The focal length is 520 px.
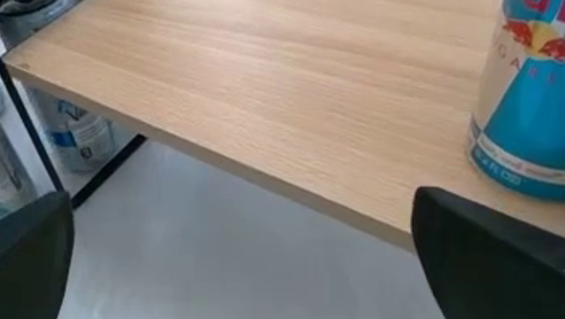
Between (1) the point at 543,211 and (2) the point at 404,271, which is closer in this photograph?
(1) the point at 543,211

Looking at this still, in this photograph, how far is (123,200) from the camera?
0.412 meters

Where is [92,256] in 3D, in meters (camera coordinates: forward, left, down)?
(0.374, 0.142, 0.073)

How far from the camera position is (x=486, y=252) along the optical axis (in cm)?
9.1

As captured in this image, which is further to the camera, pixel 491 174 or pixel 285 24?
pixel 285 24

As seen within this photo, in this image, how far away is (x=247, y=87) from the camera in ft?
0.879

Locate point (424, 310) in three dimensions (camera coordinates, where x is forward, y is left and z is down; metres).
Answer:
(0.345, -0.085, 0.092)

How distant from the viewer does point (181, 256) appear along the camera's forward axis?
0.374 m

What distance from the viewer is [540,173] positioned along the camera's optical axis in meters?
0.206

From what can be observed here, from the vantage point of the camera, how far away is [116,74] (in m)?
0.280

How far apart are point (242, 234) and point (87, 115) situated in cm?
15.2

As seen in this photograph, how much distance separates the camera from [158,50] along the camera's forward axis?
0.966 feet

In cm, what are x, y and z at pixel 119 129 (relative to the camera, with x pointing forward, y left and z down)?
(43.6, 14.1, -2.6)

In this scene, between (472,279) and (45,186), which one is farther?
(45,186)

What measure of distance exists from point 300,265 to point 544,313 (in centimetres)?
29.4

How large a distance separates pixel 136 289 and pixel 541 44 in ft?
0.937

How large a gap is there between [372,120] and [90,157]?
258 mm

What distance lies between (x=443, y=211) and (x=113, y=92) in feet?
0.693

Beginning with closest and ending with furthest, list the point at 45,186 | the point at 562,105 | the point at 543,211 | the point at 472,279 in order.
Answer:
the point at 472,279, the point at 562,105, the point at 543,211, the point at 45,186

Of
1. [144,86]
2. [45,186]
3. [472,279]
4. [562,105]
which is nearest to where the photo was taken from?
[472,279]

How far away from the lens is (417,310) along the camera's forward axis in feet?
1.133

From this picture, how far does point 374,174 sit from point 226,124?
72 millimetres

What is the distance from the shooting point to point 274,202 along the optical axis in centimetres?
40.8
